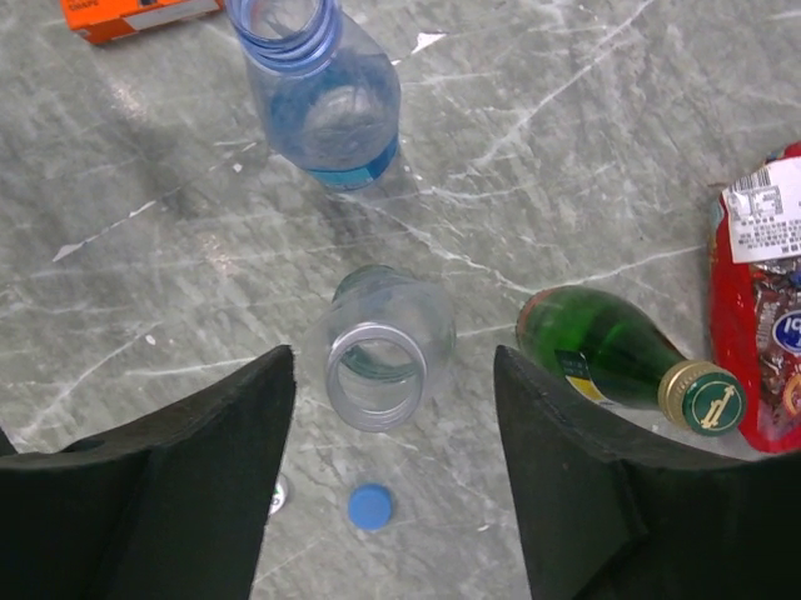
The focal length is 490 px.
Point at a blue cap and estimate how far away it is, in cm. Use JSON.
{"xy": [371, 499], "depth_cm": 36.6}
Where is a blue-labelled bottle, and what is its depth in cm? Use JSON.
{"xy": [323, 81], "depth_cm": 16.4}
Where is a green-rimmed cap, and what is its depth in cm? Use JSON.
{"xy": [702, 396], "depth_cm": 18.4}
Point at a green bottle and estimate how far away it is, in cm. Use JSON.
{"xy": [588, 336], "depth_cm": 25.3}
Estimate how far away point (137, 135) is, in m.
0.35
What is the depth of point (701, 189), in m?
0.36
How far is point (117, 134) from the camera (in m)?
0.35
